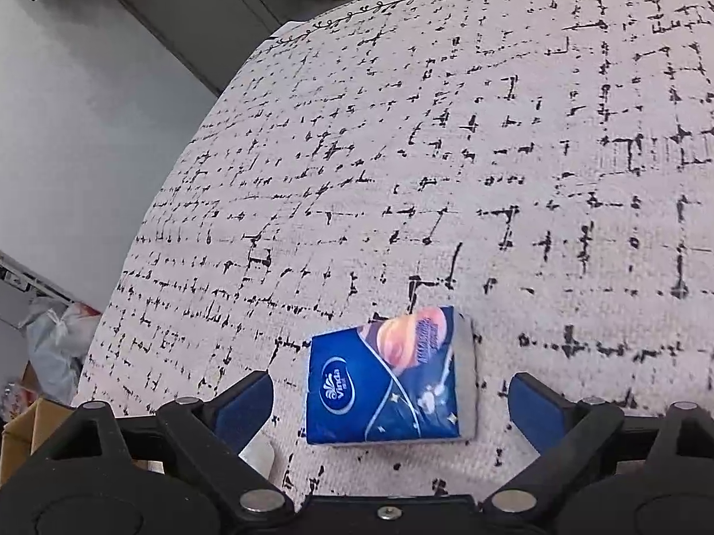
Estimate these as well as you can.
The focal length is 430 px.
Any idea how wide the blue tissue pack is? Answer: Approx. 4.9 cm
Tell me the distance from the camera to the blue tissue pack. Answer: Approx. 15.9 cm
